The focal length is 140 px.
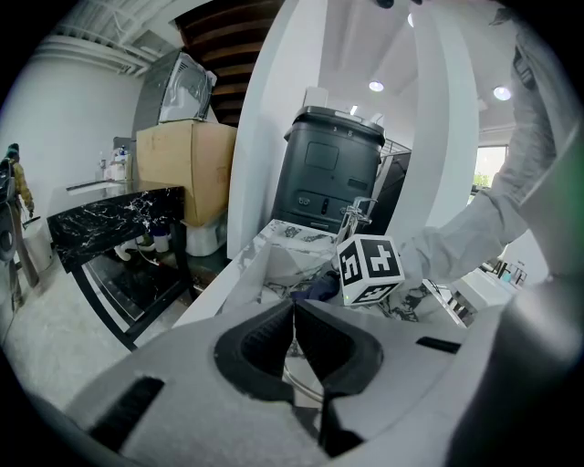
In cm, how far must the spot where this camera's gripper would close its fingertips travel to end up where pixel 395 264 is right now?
13.3

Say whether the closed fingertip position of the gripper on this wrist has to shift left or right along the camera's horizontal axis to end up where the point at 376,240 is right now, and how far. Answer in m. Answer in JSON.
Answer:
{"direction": "right", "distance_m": 0.106}

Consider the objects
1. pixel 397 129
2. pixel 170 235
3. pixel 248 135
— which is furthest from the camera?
pixel 397 129

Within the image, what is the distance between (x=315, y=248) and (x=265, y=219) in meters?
0.749

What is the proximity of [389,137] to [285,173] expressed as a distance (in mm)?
5852

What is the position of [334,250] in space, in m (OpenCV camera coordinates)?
(0.130, 0.055, 0.411)

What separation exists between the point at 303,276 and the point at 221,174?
1.987 ft

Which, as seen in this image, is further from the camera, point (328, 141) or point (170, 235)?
point (170, 235)

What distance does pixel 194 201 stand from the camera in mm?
522

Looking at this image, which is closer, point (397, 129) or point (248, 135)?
point (248, 135)

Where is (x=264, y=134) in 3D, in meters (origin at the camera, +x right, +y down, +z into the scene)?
(-0.153, -0.541, 0.656)

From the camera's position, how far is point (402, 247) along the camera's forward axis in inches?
19.33

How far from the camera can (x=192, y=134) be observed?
1.235ft

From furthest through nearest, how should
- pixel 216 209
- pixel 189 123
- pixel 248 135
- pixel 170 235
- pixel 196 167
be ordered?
pixel 170 235 → pixel 216 209 → pixel 248 135 → pixel 196 167 → pixel 189 123

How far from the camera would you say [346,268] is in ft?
0.608

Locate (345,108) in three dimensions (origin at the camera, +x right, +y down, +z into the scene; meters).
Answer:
(1.774, -4.128, 3.494)

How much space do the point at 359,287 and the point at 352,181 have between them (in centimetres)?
65.8

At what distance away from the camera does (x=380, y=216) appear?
86.0 centimetres

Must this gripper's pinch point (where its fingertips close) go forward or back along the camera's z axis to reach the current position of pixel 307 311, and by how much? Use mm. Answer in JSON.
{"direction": "back", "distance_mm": 24}

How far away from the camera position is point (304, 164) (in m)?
0.657

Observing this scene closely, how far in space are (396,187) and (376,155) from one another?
271 millimetres

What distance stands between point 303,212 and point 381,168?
30.46 inches

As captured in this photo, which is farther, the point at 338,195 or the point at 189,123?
the point at 338,195

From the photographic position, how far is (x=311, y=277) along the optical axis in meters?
0.391

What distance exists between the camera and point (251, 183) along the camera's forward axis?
0.702 meters

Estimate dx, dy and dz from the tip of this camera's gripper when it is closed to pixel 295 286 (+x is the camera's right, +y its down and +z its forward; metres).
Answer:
(0.002, 0.115, 0.299)

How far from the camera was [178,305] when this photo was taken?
2.111 feet
